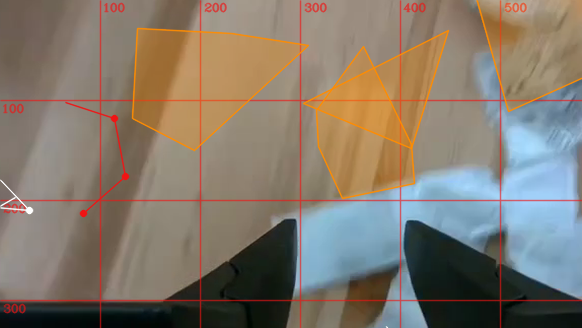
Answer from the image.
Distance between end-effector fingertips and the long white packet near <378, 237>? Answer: 24 mm
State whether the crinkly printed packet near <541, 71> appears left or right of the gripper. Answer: right
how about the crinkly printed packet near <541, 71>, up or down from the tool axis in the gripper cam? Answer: up
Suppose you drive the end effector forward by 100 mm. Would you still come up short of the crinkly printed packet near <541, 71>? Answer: nope
